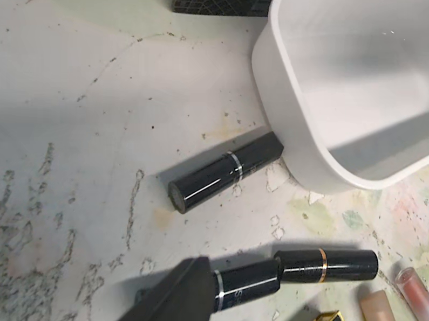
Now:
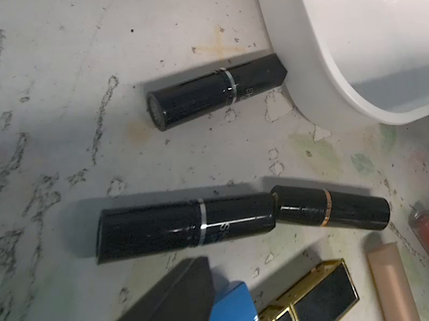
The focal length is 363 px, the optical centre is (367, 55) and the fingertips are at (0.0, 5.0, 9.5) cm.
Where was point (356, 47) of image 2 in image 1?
[342, 112]
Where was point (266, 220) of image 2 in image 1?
[272, 282]
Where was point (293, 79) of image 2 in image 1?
[288, 152]
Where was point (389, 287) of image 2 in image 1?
out of view
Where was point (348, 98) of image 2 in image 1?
[335, 173]
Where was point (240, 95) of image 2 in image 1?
[245, 173]
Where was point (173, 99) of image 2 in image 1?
[190, 186]
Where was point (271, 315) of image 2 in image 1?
out of view
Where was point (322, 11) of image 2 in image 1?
[310, 86]
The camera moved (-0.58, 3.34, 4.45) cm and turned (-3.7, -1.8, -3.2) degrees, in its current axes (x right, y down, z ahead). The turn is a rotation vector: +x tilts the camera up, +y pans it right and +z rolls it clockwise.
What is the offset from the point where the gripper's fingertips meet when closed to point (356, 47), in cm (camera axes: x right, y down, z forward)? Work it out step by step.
Match in image 1: (342, 112)
Lens distortion: small, but non-square pixels can throw off triangulation
Estimated depth ≈ 30.1 cm
Right of the camera = (x - centre x) × depth / focal length = (356 - 367) × 30.1 / 363 = -0.9 cm
Down from the camera = (y - centre y) × depth / focal length = (47 - 55) × 30.1 / 363 = -0.7 cm
Offset = (right, down, depth) - fingertips = (-0.9, -0.7, 30.1) - (0.0, 5.0, 9.5) = (-0.9, -5.7, 20.6) cm
Between the fingers? no
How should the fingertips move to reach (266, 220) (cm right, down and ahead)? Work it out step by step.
Match in image 1: (272, 282)
Lens distortion: small, but non-square pixels can throw off triangulation
Estimated depth ≈ 18.8 cm
Right of the camera ≈ -5.2 cm
Down from the camera ≈ 7.9 cm
Offset = (right, down, depth) - fingertips = (-5.2, 7.9, 18.8) - (0.0, 5.0, 9.5) = (-5.2, 2.9, 9.3) cm
Between the fingers? no
